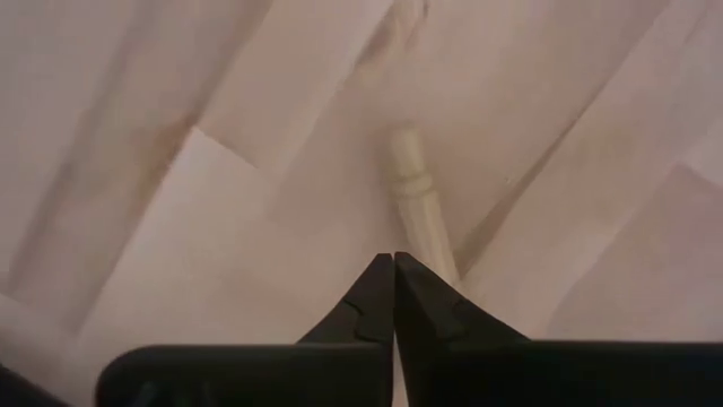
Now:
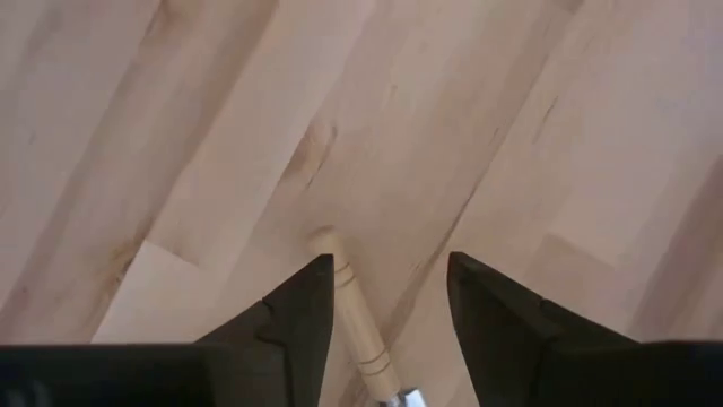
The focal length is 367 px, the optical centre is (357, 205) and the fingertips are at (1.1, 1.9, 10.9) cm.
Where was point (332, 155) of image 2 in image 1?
[420, 38]
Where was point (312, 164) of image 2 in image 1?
[394, 48]
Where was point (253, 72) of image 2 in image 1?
out of view
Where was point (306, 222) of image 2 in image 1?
[380, 116]
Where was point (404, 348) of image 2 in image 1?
[479, 280]
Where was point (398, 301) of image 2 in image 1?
[475, 228]
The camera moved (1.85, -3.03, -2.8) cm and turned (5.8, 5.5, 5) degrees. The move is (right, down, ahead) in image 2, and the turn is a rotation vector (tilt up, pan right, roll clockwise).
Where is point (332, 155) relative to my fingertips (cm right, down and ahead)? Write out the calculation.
Match in image 1: (420, 38)
Lens distortion: small
With the camera's turn undone = (420, 38) rotated by (-5.8, -5.5, -5) degrees = (370, 79)
Disparity in y = 79 - 155 = -76 px
Pixels from centre = 79 - 205 = -126 px
Depth = (focal length * move down - pixels from centre * move ahead) / disparity = (367 * (-3.03) - (-126) * (-2.8)) / (-76) = (-1112.01 - 352.8) / (-76) = -1464.81 / (-76) = 19.3 cm
Right of the camera = (x - centre x) * depth / focal length = (332 - 357) * 19.3 / 367 = -1.3 cm
Down from the camera = (y - centre y) * depth / focal length = (155 - 205) * 19.3 / 367 = -2.6 cm
Offset = (right, down, depth) - fingertips = (-1.3, -2.6, 19.3) - (1.1, 1.9, 10.9) = (-2.4, -4.5, 8.4) cm
Would the fingertips close on that exact spot? no
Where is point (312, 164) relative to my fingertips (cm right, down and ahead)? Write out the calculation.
Match in image 1: (394, 48)
Lens distortion: small
With the camera's turn undone = (394, 48) rotated by (-5.8, -5.5, -5) degrees = (346, 90)
Disparity in y = 90 - 164 = -74 px
Pixels from centre = 90 - 205 = -115 px
Depth = (focal length * move down - pixels from centre * move ahead) / disparity = (367 * (-3.03) - (-115) * (-2.8)) / (-74) = (-1112.01 - 322) / (-74) = -1434.01 / (-74) = 19.4 cm
Right of the camera = (x - centre x) * depth / focal length = (312 - 357) * 19.4 / 367 = -2.4 cm
Down from the camera = (y - centre y) * depth / focal length = (164 - 205) * 19.4 / 367 = -2.2 cm
Offset = (right, down, depth) - fingertips = (-2.4, -2.2, 19.4) - (1.1, 1.9, 10.9) = (-3.5, -4.1, 8.5) cm
Would the fingertips close on that exact spot? no
